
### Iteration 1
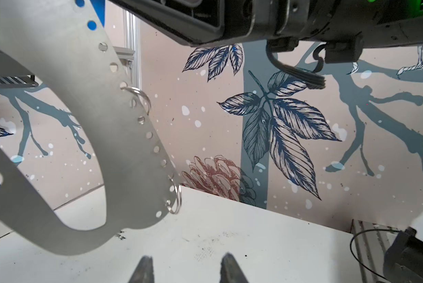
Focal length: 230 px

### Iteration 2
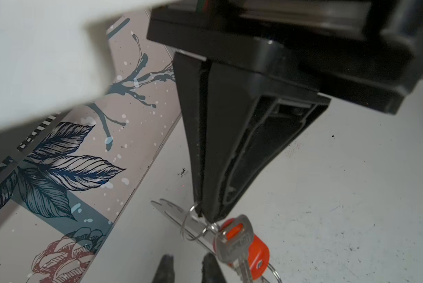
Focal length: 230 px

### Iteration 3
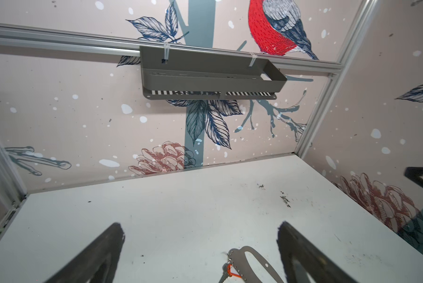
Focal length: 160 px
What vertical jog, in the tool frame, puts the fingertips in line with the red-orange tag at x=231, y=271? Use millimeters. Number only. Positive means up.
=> -354
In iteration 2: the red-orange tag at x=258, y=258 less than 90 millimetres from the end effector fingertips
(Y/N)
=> Y
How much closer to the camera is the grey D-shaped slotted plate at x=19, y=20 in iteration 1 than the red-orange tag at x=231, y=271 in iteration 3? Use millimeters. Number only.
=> 283
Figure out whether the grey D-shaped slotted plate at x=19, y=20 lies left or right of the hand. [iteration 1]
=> left
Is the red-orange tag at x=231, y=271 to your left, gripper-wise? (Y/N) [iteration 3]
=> N
